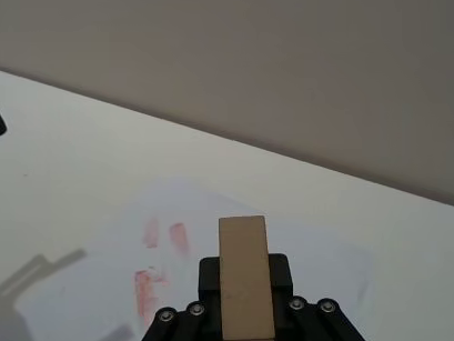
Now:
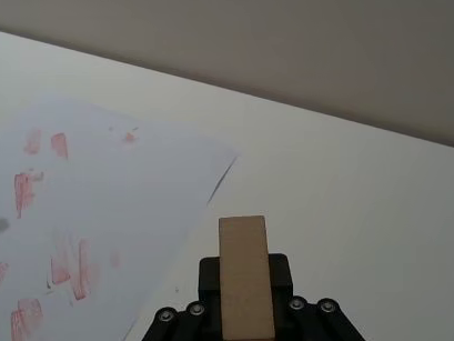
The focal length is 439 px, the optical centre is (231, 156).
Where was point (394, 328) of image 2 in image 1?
out of view
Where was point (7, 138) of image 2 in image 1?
[125, 227]
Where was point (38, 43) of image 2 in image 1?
[150, 118]
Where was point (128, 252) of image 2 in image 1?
out of view
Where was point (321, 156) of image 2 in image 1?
out of view
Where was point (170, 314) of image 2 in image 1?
on the gripper
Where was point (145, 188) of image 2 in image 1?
hidden
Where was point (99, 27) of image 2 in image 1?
[215, 105]
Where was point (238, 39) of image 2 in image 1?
[371, 125]
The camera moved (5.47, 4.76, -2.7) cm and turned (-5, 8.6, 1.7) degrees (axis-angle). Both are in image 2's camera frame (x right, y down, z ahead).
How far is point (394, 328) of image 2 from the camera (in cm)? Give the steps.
Match in image 1: out of view, so can't triangulate
Depth by eye ≈ 27.7 cm
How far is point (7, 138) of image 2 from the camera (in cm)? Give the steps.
Match in image 1: (125, 227)
Lens distortion: small
With the camera's turn undone = (125, 227) rotated by (5, -8.6, -1.7) degrees = (55, 195)
Parallax in y = 195 - 138 = 57 px
Pixels from centre = 195 - 156 = 39 px
Depth = (focal length × move down - pixels from centre × move ahead) / parallax = (439 × 4.76 - 39 × (-2.7)) / 57 = (2089.64 - (-105.3)) / 57 = 2194.94 / 57 = 38.5 cm
